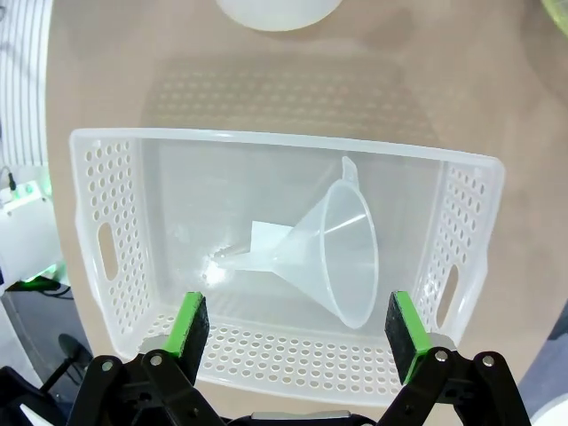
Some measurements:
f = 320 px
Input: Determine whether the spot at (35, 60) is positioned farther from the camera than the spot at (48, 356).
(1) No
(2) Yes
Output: 1
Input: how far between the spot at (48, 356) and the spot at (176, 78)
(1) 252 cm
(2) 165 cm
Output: 1
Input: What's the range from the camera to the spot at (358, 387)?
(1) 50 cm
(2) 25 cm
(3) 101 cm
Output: 2
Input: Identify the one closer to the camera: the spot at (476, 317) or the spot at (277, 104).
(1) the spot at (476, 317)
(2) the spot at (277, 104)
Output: 2
